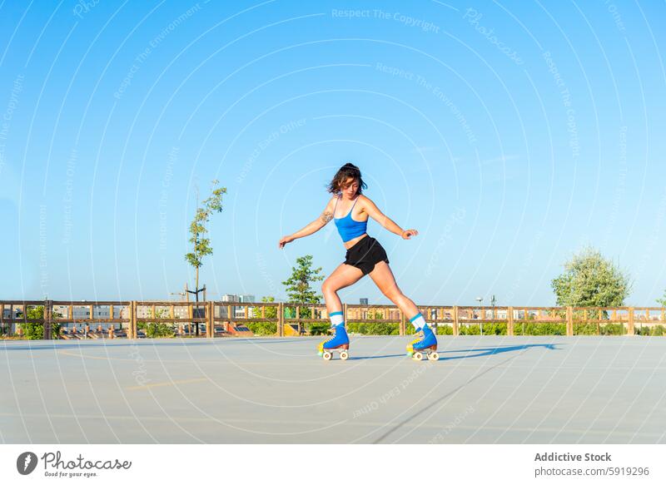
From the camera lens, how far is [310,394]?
5.61m

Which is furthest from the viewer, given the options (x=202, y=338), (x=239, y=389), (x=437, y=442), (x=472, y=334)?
(x=472, y=334)

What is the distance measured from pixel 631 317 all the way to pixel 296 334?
473 inches

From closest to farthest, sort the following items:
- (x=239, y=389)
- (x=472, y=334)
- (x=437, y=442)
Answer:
(x=437, y=442) → (x=239, y=389) → (x=472, y=334)

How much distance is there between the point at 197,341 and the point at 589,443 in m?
14.5

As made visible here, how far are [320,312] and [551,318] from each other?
8.54m

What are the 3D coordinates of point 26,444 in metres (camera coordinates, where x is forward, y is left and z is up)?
(3.56, 1.46, -0.96)

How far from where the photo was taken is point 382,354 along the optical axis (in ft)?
35.7

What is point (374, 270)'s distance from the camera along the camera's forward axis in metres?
9.33

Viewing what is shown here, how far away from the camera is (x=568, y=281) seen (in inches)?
2224

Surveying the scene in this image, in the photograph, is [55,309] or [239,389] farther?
[55,309]

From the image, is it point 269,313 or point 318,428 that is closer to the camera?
point 318,428

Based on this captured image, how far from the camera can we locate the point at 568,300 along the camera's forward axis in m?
53.9

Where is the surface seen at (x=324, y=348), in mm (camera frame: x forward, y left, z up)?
(9578, 112, -1355)

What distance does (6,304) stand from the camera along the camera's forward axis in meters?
19.5

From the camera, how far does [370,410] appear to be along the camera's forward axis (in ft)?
15.5

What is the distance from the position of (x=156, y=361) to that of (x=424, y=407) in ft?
18.2

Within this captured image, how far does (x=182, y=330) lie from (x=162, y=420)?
21.0m

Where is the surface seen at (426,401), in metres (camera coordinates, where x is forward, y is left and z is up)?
(5.17, -0.65, -1.10)

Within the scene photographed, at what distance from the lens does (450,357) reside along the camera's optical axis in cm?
1022

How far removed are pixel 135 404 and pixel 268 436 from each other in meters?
1.54

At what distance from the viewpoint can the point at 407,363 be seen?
8.84 meters
